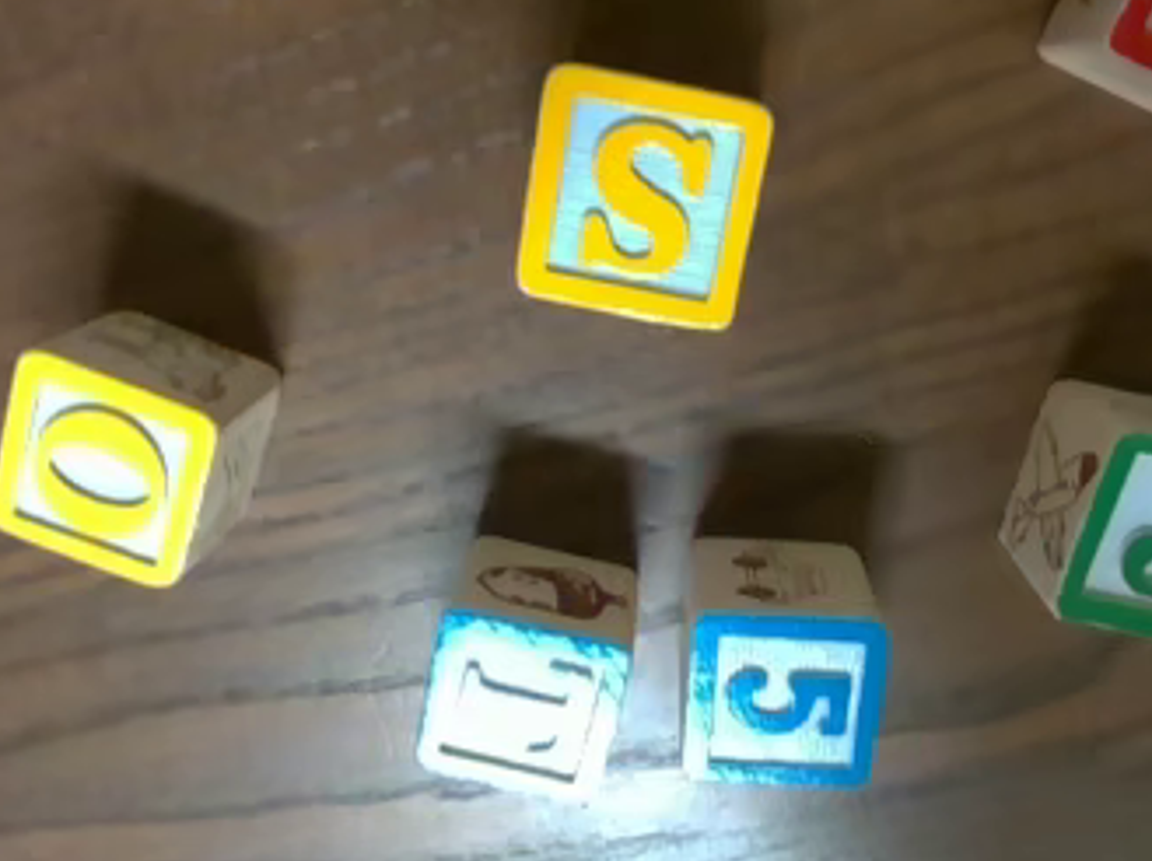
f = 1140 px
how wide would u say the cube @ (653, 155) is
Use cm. Approx. 2.9 centimetres.
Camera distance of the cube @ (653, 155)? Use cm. Approx. 14.7 centimetres.
